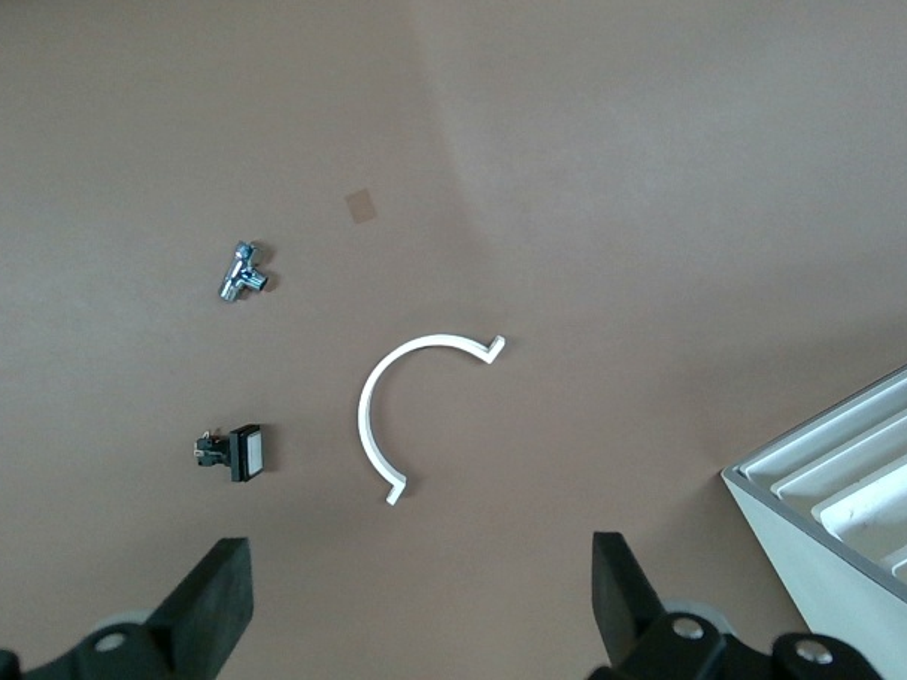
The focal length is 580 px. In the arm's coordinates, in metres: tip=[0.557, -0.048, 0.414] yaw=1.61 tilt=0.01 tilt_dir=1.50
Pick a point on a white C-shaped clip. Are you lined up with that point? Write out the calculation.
White C-shaped clip: pixel (434, 340)
Going straight down, the gripper lands at: (446, 353)
Error right in the picture ~ -0.010 m
Error up in the picture ~ 0.014 m
Picture right, in the arm's axes = (cos(yaw), sin(yaw)) = (cos(1.61), sin(1.61)) = (-0.039, 0.999)
Picture up, in the arm's axes = (-sin(yaw), cos(yaw)) = (-0.999, -0.039)
Move = error right * picture right + error up * picture up = -0.010 * (-0.039, 0.999) + 0.014 * (-0.999, -0.039) = (-0.014, -0.011) m
Goal = tip + move = (0.557, -0.048) + (-0.014, -0.011) = (0.543, -0.059) m
Length of the move = sqrt((-0.014)**2 + (-0.011)**2) = 0.018 m
Lined up (within 0.02 m)? 0.018 < 0.02, so yes
